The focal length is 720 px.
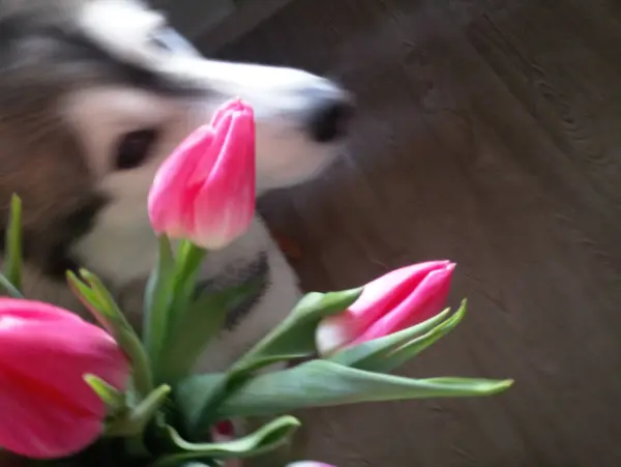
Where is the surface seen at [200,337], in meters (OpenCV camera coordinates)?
(-0.07, 0.06, 0.44)

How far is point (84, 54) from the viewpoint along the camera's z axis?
69 cm

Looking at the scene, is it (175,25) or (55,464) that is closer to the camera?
(55,464)

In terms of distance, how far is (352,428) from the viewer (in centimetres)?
117

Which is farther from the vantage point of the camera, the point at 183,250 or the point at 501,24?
the point at 501,24

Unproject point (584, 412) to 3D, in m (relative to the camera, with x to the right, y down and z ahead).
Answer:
(0.44, 0.29, 1.16)

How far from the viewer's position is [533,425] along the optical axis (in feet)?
3.79

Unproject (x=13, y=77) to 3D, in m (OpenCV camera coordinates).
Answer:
(-0.28, -0.15, 0.67)

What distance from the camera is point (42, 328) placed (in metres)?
0.31

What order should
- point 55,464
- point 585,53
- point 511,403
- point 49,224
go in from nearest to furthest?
point 55,464 → point 49,224 → point 511,403 → point 585,53

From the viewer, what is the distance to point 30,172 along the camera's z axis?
0.70 metres

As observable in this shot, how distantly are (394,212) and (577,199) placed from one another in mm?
334

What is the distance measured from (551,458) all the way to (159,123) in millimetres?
822

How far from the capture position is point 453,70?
146cm

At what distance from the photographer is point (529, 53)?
1.46 m

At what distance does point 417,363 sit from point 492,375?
0.13 metres

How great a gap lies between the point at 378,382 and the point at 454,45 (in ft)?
4.06

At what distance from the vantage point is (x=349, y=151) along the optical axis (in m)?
1.41

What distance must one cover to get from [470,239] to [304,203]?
1.03 feet

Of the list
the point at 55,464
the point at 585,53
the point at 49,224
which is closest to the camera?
the point at 55,464

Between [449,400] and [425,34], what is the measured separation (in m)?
0.77

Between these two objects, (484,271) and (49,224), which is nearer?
(49,224)

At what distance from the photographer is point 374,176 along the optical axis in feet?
4.54
